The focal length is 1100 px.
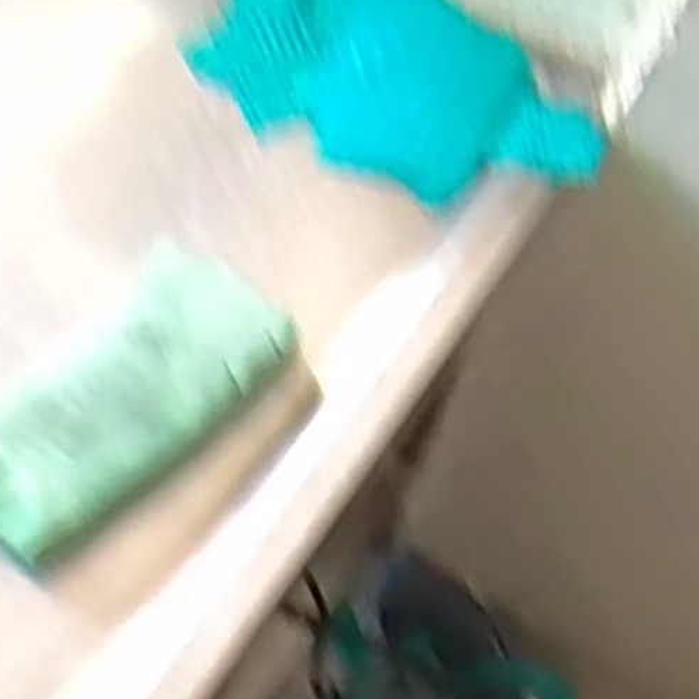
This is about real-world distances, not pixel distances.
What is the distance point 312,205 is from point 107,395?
0.140 meters

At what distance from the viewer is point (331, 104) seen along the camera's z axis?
1.747 ft

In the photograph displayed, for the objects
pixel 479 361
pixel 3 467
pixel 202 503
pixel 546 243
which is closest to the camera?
pixel 3 467

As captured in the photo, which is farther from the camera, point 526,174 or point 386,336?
point 526,174

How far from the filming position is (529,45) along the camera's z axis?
1.829 ft

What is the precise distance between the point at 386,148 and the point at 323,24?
3.15 inches

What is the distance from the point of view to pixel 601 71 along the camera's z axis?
1.780 ft

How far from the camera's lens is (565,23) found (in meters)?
0.535

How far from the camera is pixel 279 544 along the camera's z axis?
1.361 ft

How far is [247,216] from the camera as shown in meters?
0.506

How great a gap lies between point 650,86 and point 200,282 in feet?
0.727

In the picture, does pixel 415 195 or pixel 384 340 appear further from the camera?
pixel 415 195

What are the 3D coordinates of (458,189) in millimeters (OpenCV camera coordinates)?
(51, -75, 515)

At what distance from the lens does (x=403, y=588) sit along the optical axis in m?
1.084

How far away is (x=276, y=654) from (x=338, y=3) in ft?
1.536

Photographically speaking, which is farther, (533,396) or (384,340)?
(533,396)

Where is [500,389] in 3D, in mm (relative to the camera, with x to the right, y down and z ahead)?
(110, 29, 817)

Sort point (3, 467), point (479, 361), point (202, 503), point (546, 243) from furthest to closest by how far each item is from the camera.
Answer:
point (479, 361) > point (546, 243) > point (202, 503) > point (3, 467)

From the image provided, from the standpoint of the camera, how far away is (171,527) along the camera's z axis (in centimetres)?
43.9

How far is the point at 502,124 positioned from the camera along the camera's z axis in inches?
20.71

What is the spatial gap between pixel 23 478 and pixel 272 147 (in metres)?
0.202

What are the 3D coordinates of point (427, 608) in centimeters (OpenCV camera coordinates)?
(7.4, 24.9, 107.8)

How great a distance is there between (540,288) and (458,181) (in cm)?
21.3
